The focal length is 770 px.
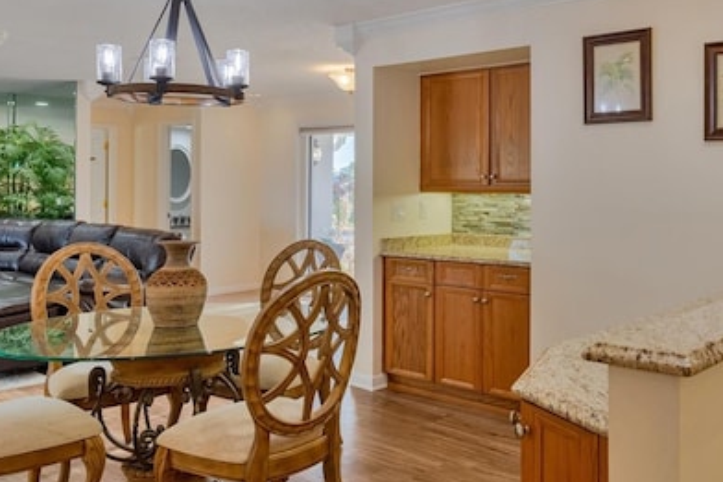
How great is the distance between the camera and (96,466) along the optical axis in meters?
2.70

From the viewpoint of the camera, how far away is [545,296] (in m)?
4.06

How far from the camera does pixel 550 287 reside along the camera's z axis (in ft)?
13.3

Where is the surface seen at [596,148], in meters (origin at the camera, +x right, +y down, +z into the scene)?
(1.19, -0.47, 3.85)

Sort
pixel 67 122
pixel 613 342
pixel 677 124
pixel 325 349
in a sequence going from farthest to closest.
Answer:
pixel 67 122
pixel 677 124
pixel 325 349
pixel 613 342

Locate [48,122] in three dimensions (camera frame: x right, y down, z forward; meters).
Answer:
(-3.27, -1.24, 8.29)

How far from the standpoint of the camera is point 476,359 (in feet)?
14.7

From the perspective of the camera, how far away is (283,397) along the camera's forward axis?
2932mm

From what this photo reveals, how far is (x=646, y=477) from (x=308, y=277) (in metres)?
1.35

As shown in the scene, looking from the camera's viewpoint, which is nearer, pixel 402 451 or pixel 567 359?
pixel 567 359

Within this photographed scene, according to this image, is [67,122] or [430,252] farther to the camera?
[67,122]

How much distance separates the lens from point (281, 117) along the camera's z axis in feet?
29.0

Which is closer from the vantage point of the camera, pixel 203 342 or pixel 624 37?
pixel 203 342

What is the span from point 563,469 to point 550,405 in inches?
5.4

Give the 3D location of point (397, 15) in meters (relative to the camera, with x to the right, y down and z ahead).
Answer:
(0.22, -1.35, 4.63)

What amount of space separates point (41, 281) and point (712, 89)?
10.2 feet

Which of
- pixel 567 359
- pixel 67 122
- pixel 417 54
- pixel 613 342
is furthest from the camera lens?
pixel 67 122

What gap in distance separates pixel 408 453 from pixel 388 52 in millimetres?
2440

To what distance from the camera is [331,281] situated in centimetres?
243

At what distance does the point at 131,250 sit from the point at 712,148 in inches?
169

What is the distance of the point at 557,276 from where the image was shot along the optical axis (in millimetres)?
4014

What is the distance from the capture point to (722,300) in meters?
1.61

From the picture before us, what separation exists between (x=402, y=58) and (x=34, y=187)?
16.7ft
